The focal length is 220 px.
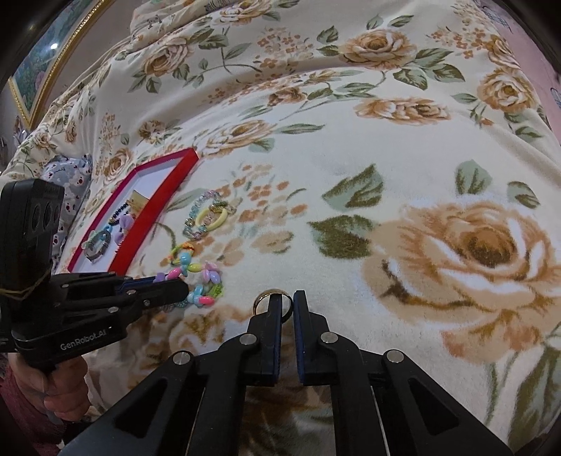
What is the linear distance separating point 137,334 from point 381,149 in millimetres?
303

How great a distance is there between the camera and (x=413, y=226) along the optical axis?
0.137 metres

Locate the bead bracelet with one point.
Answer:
(208,277)

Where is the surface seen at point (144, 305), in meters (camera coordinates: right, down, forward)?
(-0.100, 0.046, 0.125)

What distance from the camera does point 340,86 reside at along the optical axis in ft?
1.137

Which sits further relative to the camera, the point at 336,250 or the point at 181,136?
the point at 181,136

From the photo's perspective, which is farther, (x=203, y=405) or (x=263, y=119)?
(x=263, y=119)

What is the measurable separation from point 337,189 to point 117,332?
0.203m

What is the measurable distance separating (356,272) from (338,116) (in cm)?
25.2

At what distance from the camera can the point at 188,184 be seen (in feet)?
0.984

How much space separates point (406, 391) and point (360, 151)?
223 mm

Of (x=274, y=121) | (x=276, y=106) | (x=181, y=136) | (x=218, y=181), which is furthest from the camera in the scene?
(x=181, y=136)

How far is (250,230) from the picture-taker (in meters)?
0.192

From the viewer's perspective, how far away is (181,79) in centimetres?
43.2

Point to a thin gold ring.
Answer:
(260, 299)

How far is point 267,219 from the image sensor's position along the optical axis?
19.2cm

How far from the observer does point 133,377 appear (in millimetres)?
120

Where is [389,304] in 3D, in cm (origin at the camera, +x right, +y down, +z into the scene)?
(6.0, 3.7, 11.0)

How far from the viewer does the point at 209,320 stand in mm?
140
